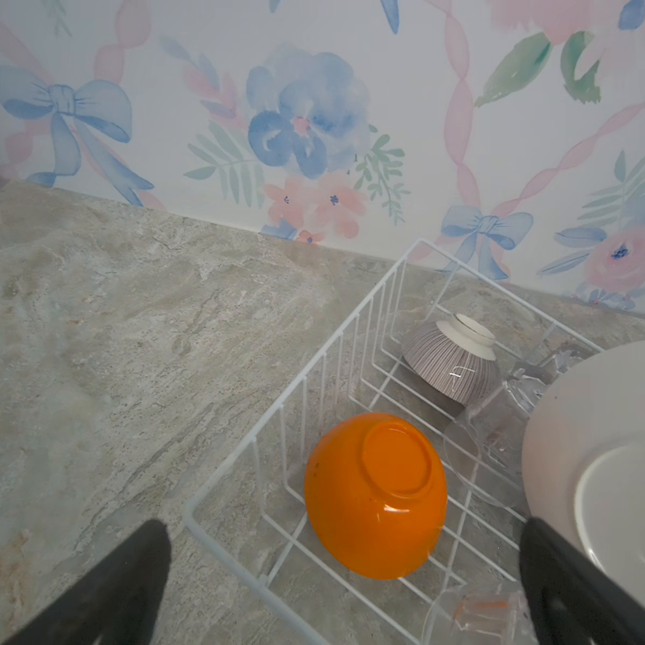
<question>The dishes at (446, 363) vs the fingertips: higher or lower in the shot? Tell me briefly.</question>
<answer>In the shot, the dishes at (446, 363) appears higher than the fingertips.</answer>
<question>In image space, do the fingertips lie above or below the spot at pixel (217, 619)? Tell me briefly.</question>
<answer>In the shot, the fingertips are above the spot at pixel (217, 619).</answer>
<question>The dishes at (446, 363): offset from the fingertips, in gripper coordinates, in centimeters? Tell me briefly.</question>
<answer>It's 10.4 centimeters right, 9.7 centimeters down and 24.2 centimeters forward.</answer>
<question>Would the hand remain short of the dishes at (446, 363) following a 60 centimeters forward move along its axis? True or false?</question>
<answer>False.</answer>
